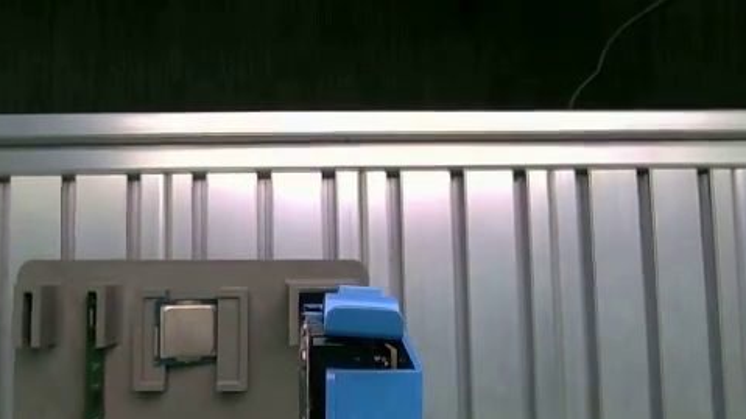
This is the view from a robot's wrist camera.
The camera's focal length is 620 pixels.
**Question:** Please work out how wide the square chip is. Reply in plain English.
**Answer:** I'd put it at 0.031 m.

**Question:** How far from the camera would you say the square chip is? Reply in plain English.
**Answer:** Close to 0.353 m.

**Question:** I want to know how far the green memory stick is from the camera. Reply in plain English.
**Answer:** I'd estimate 0.341 m.

